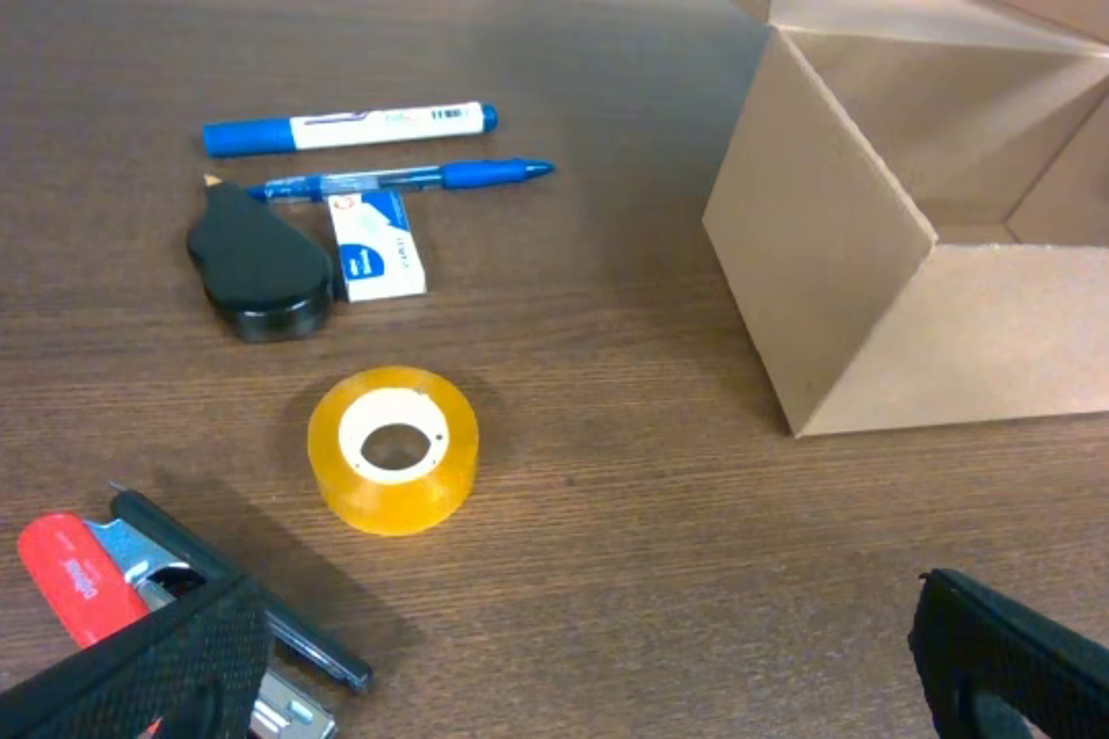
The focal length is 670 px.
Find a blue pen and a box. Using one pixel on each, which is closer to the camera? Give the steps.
Blue pen: at (463, 175), depth ≈ 31.9 cm
Box: at (372, 224), depth ≈ 27.8 cm
Comparison: 27.8 < 31.9
Closer to the camera: box
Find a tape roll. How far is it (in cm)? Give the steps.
Location: (395, 501)
Opposite edges: (309, 451), (477, 451)
Apparent size = 477 - 309 = 168 px
True size ≈ 5.3 cm
Depth = focal length * true size / apparent size = 670 * 5.3 / 168 = 21.1 cm
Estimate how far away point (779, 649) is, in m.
0.216
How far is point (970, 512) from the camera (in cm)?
26.1
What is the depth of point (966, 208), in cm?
36.1
